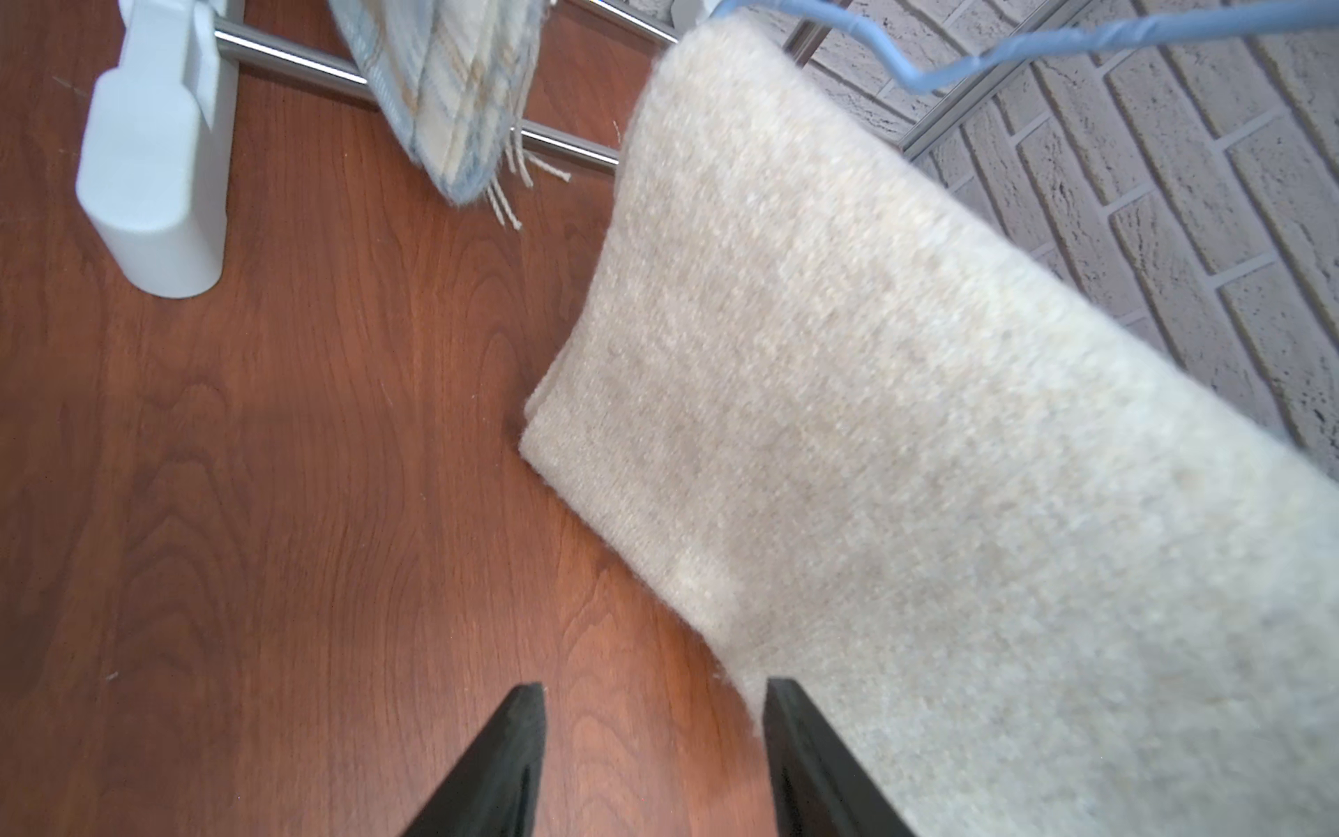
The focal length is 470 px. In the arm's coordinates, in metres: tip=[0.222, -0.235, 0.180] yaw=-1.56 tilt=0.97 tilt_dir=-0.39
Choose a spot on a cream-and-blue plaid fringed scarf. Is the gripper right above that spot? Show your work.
Cream-and-blue plaid fringed scarf: pixel (443, 56)
Where the gripper would land: (491, 667)
Offset right in the picture ≈ -0.070 m
Offset up in the picture ≈ 0.220 m
Picture right, in the arm's axes = (cos(yaw), sin(yaw)) = (cos(-1.56), sin(-1.56)) = (0.011, -1.000)
Picture up, in the arm's axes = (-sin(yaw), cos(yaw)) = (1.000, 0.011)
Move = offset right * picture right + offset up * picture up = -0.070 * (0.011, -1.000) + 0.220 * (1.000, 0.011) = (0.219, 0.072) m
Goal = tip + move = (0.222, -0.235) + (0.219, 0.072) = (0.441, -0.163) m
Length of the move = sqrt(0.219^2 + 0.072^2) = 0.231 m
Lined up (within 0.02 m)? 0.231 >= 0.02, so no
